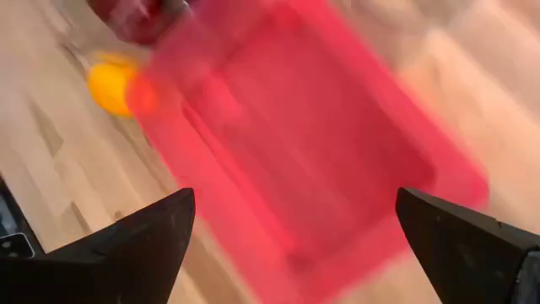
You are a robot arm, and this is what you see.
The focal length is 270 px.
(1) From where this photo was taken, how far away is the pink basket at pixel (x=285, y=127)? In metres, please. Just the number.
Solution: 0.276
